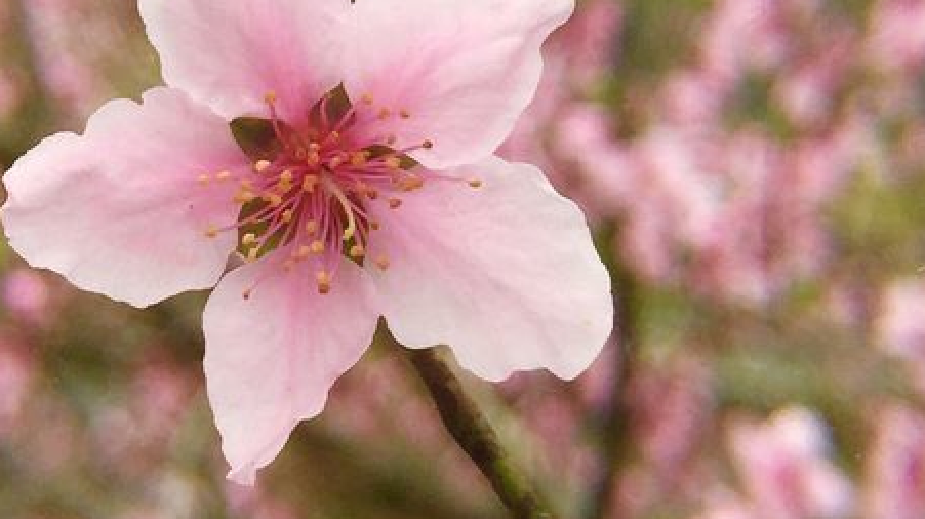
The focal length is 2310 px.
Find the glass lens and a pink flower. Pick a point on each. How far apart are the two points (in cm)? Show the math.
Glass lens: pixel (343, 185), depth ≈ 13.1 cm
Pink flower: pixel (323, 171), depth ≈ 13.2 cm
Offset across the image ≈ 0.2 cm
Depth offset = 13.2 - 13.1 = 0.1 cm
Total distance = √(offset across the image² + depth offset²) = √(0.2² + 0.1²) = 0.2 cm
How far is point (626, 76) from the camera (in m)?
0.14
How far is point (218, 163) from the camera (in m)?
0.13
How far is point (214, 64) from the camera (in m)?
0.13
